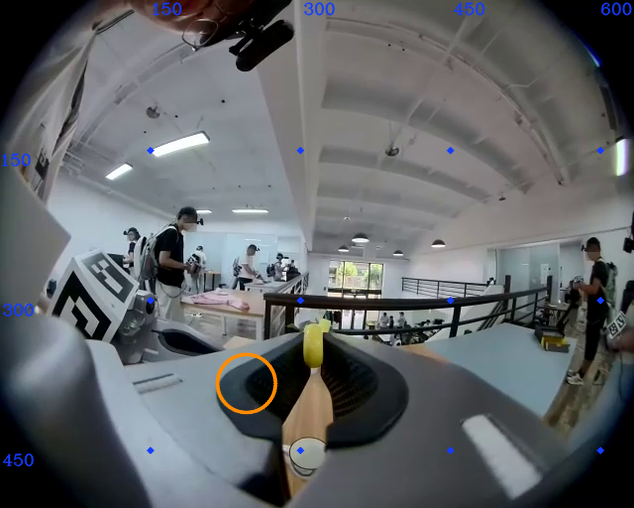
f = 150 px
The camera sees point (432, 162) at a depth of 2.6 m.
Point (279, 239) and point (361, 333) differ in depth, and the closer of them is point (361, 333).
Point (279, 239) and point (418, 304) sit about 5.4 m from each other.
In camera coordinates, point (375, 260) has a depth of 6.7 m.
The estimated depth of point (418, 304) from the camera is 1.0 m.
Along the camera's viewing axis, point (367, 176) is 3.5 m out.
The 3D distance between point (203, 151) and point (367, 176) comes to 4.1 m.
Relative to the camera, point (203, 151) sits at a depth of 2.5 m.
